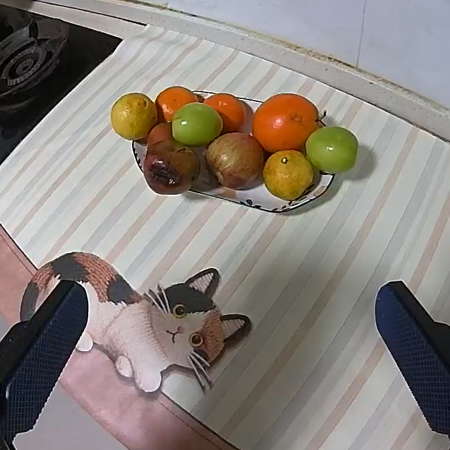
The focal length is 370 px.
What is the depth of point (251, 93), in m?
0.552
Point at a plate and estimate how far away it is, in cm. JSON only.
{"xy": [257, 197], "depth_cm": 44.3}
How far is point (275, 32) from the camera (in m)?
0.536
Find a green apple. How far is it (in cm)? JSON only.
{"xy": [329, 149], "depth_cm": 39.6}
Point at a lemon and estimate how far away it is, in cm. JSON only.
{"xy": [135, 111], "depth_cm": 44.8}
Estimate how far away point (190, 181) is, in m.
0.413
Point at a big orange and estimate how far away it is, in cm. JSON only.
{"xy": [283, 122], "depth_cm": 42.2}
